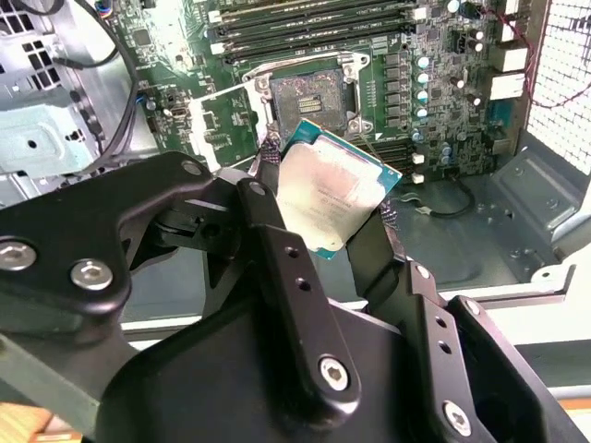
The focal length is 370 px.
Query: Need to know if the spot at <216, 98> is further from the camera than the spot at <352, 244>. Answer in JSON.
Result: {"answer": true}
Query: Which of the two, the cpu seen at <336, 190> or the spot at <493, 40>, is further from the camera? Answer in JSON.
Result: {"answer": "spot at <493, 40>"}
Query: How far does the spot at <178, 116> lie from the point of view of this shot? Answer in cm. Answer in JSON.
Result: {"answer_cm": 31.8}
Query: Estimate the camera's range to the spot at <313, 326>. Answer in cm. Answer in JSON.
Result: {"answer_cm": 6.9}
